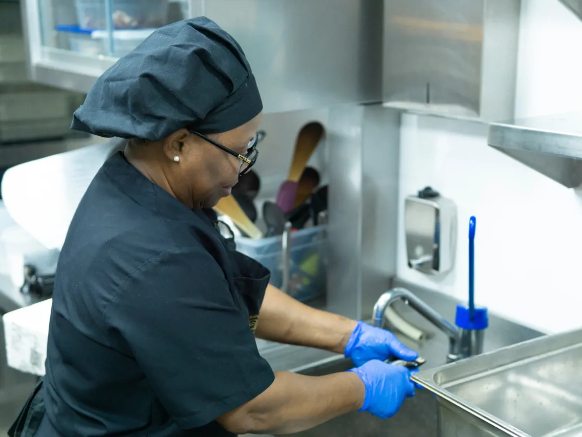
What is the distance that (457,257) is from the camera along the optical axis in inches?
67.5

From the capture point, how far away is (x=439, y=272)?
1706 mm

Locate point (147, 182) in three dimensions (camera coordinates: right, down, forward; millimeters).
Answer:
(-213, -54, 1063)

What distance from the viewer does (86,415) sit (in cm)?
109

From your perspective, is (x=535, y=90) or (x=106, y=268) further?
(x=535, y=90)

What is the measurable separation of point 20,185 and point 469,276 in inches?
41.9

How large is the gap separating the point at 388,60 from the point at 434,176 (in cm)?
31

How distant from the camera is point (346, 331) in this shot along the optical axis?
58.1 inches

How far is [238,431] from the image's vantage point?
1.05 m

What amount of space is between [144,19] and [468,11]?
80 cm

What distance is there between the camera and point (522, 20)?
58.2 inches

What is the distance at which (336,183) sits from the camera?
5.99ft

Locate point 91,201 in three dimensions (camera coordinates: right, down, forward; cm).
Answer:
(-30, -3, 109)

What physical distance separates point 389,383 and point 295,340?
0.28 metres

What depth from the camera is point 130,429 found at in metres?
1.07

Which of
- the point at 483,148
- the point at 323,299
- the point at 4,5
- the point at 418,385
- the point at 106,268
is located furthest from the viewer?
the point at 4,5

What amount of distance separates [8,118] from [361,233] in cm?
140

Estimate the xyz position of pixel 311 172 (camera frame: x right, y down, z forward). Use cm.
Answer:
(6, -13, 200)

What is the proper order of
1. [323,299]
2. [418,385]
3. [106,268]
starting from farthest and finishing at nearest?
[323,299] > [418,385] > [106,268]

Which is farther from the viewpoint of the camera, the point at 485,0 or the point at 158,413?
the point at 485,0

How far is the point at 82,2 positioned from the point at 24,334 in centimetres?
88

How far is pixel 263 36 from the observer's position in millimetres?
1501

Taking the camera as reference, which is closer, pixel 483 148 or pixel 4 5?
pixel 483 148
